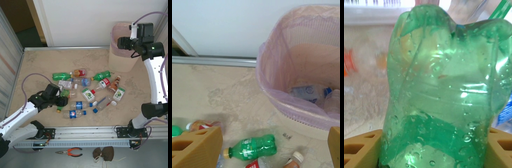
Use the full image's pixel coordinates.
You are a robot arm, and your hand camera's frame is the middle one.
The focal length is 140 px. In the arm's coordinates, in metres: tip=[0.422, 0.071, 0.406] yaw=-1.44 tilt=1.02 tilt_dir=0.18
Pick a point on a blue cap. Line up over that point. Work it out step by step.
Blue cap: at (327, 91)
Going straight down, the gripper lands at: (285, 159)
Gap right in the image: about 0.156 m
Gap up in the image: about 0.206 m
Image right, in the arm's axes = (cos(yaw), sin(yaw)) = (cos(-1.44), sin(-1.44)) = (0.130, -0.991)
Image up, in the arm's axes = (-sin(yaw), cos(yaw)) = (0.991, 0.130)
Move = gap right * image right + gap up * image up = 0.156 * (0.130, -0.991) + 0.206 * (0.991, 0.130) = (0.224, -0.128) m
Target = tip + move = (0.422, 0.071) + (0.224, -0.128) = (0.646, -0.057) m
Distance to move = sqrt(0.224^2 + (-0.128)^2) = 0.258 m
Lined up to begin with (within 0.02 m)? 0.258 >= 0.02, so no
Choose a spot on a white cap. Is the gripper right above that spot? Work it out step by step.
White cap: at (336, 90)
Going straight down, the gripper lands at: (285, 159)
Gap right in the image: about 0.184 m
Gap up in the image: about 0.206 m
Image right, in the arm's axes = (cos(yaw), sin(yaw)) = (cos(-1.44), sin(-1.44)) = (0.130, -0.991)
Image up, in the arm's axes = (-sin(yaw), cos(yaw)) = (0.991, 0.130)
Move = gap right * image right + gap up * image up = 0.184 * (0.130, -0.991) + 0.206 * (0.991, 0.130) = (0.228, -0.156) m
Target = tip + move = (0.422, 0.071) + (0.228, -0.156) = (0.650, -0.085) m
Distance to move = sqrt(0.228^2 + (-0.156)^2) = 0.276 m
Lined up (within 0.02 m)? 0.276 >= 0.02, so no
